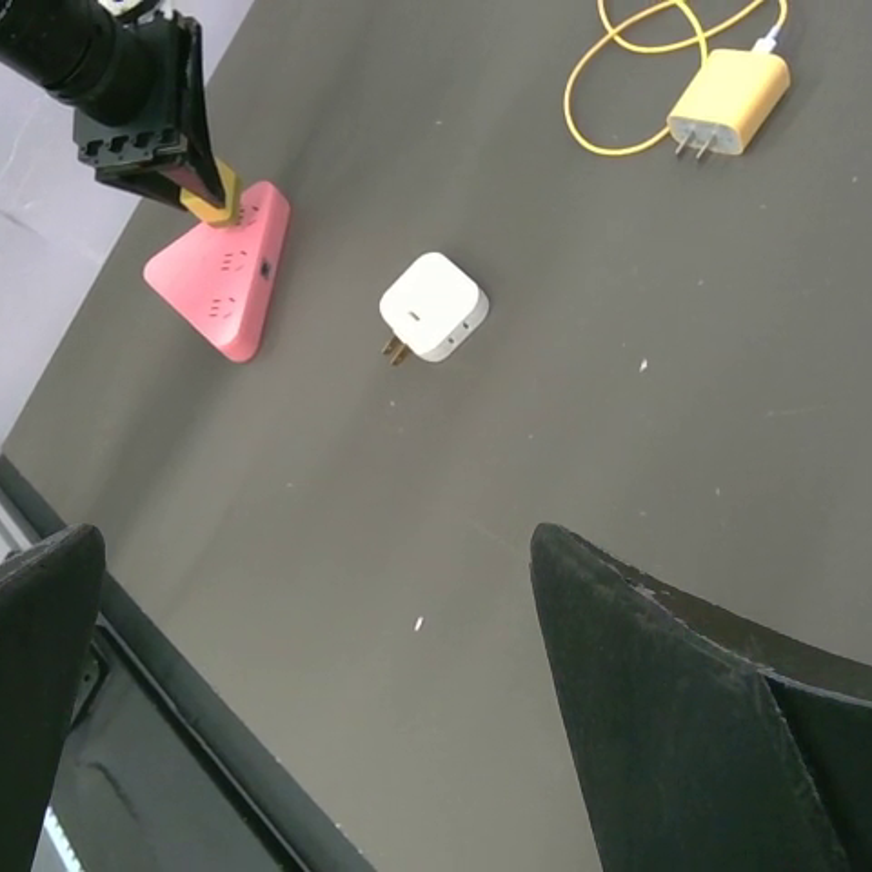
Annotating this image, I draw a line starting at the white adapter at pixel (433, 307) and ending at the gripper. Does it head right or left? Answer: left
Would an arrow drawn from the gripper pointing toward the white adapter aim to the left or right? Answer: right
